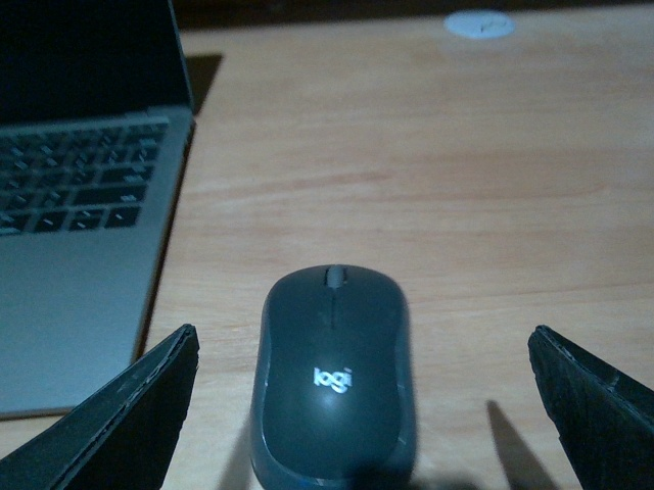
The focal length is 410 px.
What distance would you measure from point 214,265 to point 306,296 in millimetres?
79

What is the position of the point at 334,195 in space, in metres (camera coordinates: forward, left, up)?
(0.246, -0.004, 0.033)

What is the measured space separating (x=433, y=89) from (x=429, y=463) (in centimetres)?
27.8

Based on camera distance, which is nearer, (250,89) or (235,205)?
(235,205)

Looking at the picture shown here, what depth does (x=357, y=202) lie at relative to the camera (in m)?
0.242

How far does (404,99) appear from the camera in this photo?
0.317 m

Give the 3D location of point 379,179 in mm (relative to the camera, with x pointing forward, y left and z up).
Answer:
(255, -33, 44)

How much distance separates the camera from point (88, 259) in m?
0.201

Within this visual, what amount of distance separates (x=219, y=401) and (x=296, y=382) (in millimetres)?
54

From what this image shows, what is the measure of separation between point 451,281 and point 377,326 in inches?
2.99

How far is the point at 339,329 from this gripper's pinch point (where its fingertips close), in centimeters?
3.9

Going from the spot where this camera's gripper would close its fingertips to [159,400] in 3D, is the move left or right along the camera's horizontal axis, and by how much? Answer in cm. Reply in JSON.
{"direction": "left", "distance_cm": 4.2}

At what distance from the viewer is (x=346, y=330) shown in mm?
139

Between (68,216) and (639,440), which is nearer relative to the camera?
(639,440)

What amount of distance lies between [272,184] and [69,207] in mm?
115

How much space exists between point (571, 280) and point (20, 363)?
9.96 inches

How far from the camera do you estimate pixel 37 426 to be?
15.9 cm

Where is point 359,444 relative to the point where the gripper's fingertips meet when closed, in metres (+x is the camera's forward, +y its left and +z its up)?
(0.015, -0.001, -0.033)

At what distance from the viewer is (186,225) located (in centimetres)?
23.2

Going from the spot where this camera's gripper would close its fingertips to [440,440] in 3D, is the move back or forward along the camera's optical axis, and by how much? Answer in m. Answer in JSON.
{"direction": "forward", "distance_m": 0.053}

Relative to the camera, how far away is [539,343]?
0.319 feet

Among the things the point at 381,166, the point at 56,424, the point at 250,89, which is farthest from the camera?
the point at 250,89

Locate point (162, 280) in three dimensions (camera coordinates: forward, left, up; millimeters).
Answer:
(206, 83, -15)

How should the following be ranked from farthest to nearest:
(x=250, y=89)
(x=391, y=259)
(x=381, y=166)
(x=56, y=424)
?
(x=250, y=89) > (x=381, y=166) > (x=391, y=259) > (x=56, y=424)

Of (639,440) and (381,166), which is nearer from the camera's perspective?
(639,440)

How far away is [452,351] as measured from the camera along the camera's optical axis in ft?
0.583

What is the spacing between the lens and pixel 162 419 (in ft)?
0.272
